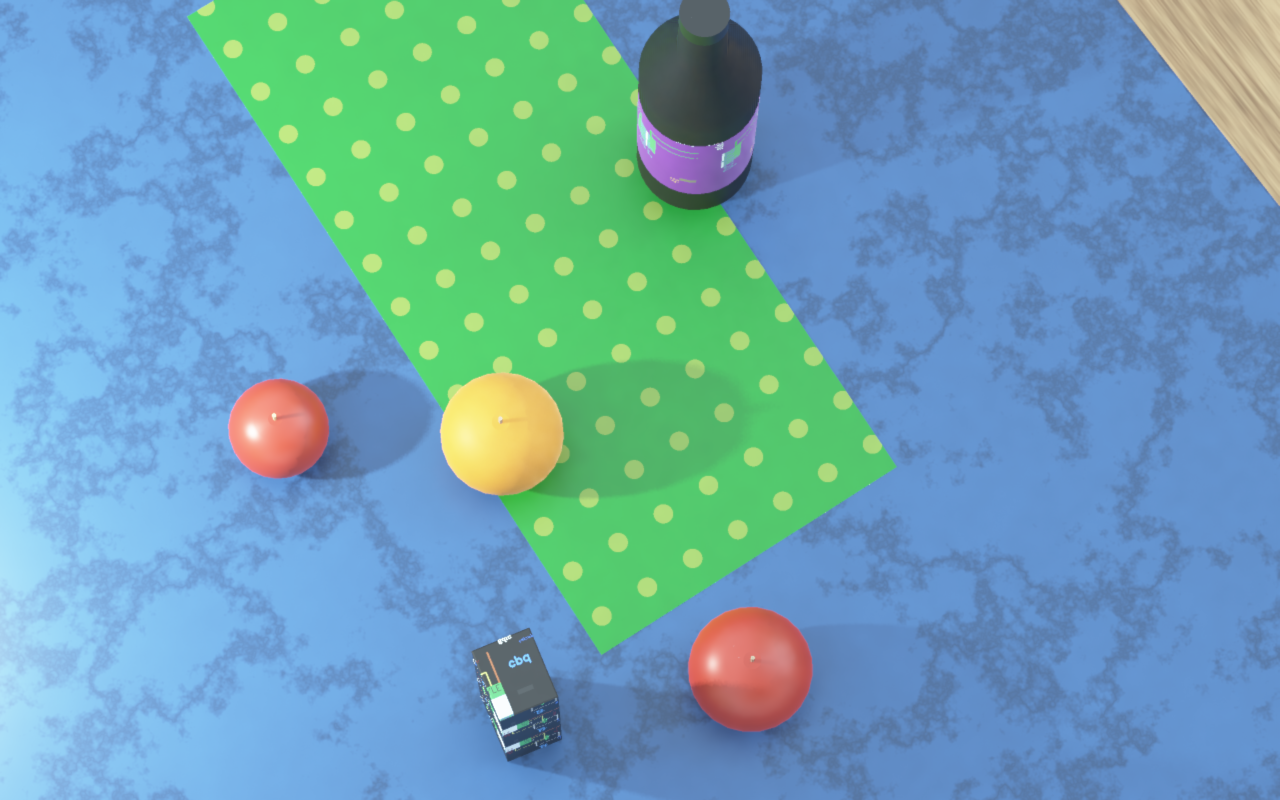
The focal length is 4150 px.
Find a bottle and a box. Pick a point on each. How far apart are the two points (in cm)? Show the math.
Bottle: at (697, 106), depth ≈ 251.2 cm
Box: at (518, 694), depth ≈ 245.6 cm
Difference in the image plane ≈ 36.8 cm
Depth difference = 251.2 - 245.6 = 5.6 cm
Total distance = √(difference in the image plane² + depth difference²) = √(36.8² + 5.6²) = 37.2 cm
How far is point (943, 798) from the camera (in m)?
2.629
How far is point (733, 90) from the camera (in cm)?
251.1
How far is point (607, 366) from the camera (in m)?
2.689
